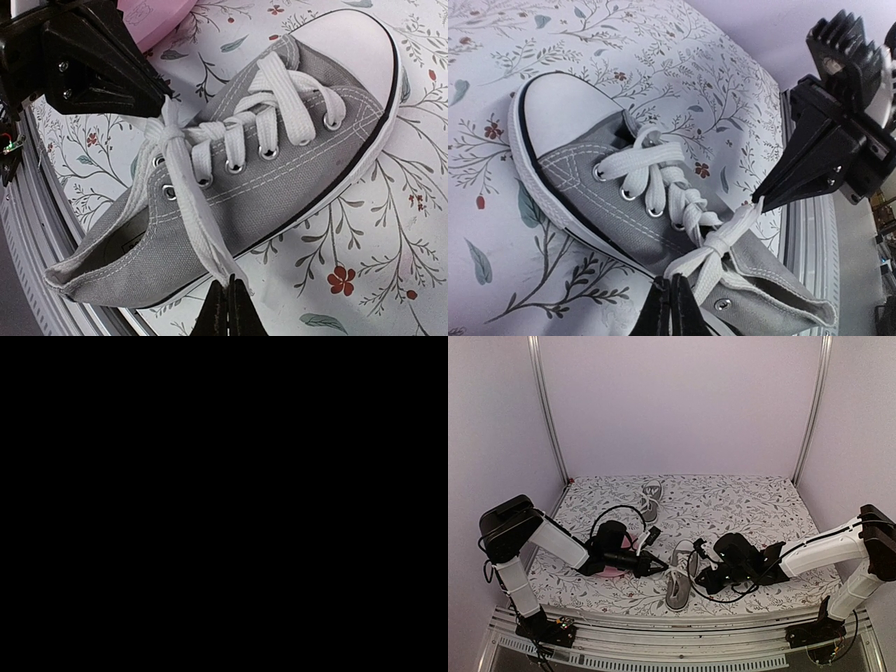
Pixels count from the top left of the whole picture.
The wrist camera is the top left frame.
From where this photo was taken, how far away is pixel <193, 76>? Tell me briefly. Depth: 0.188 metres.
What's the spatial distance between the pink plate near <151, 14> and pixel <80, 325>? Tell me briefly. Just about 0.345 metres.
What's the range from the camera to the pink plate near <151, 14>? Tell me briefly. Around 0.230 metres.
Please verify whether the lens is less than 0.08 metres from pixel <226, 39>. No
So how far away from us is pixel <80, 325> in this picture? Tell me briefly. Depth: 0.170 metres.
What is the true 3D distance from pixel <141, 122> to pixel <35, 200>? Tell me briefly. Around 0.227 metres.
